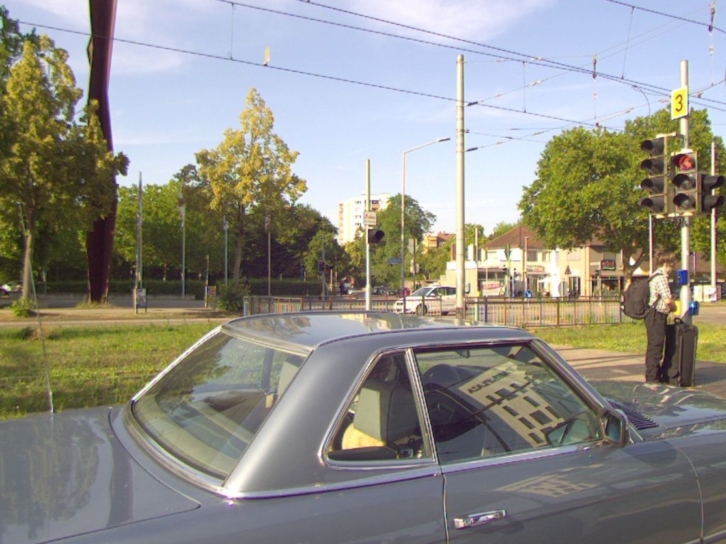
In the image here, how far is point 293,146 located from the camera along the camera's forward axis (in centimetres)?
3246

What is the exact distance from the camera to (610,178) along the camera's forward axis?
170ft

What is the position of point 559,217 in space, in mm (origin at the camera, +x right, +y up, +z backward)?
(16905, 4525, -55579)

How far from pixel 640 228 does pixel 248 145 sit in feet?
131

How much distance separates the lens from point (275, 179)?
30.8 meters

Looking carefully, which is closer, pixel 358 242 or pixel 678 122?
pixel 678 122

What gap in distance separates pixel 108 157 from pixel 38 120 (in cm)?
298

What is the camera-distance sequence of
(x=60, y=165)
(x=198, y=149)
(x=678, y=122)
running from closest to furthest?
(x=678, y=122), (x=60, y=165), (x=198, y=149)

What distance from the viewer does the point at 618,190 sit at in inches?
2144

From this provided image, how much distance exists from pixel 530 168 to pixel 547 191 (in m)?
5.70

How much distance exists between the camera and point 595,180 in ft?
171

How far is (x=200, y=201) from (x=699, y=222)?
40.4 meters

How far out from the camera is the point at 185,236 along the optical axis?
61128mm

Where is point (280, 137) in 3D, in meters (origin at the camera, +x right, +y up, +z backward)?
(-4.30, 6.74, -33.43)

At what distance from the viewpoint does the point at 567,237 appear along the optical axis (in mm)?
61792

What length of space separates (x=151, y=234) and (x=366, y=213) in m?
47.3

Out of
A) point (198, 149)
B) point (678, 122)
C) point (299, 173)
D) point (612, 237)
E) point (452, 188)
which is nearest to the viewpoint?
point (678, 122)

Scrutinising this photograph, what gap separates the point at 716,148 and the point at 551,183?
62.2 feet

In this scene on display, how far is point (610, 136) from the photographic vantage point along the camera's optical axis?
2138 inches

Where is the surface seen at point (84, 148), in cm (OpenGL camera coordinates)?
(-1185, 505, -2702)

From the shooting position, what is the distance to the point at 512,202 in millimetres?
60942

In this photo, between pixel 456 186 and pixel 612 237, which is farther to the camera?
pixel 612 237

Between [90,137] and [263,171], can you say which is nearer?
[90,137]
